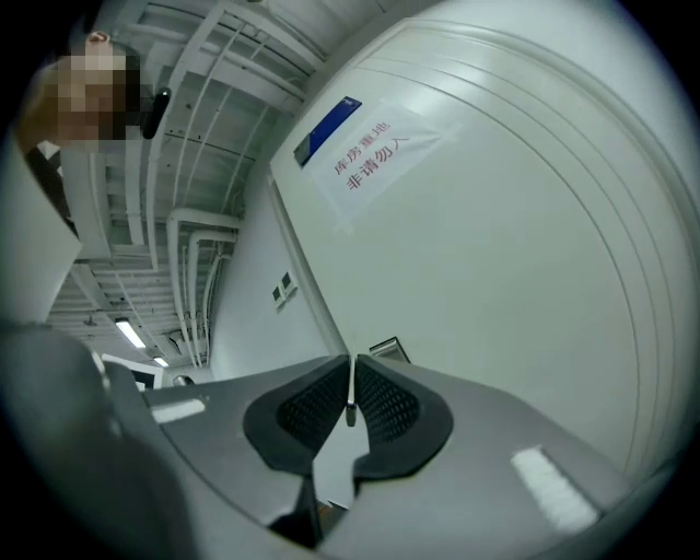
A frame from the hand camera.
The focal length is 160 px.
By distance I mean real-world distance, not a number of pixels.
Euclidean distance the point at column 255, row 177 to the point at column 245, row 281: 0.697 m
the point at column 464, row 304 distance from viewpoint: 0.246 m
the point at column 384, row 164 → the point at column 310, row 208 length: 0.237 m
the point at column 310, row 208 camera depth: 0.449 m
more distant: the point at column 384, row 164 or the point at column 245, row 281: The point at column 245, row 281
the point at column 236, row 330 camera range: 1.128 m
3D distance between the point at column 464, row 304 and the point at column 236, row 330: 1.488 m
the point at column 462, row 373 or the point at column 255, row 177 farther away: The point at column 255, row 177
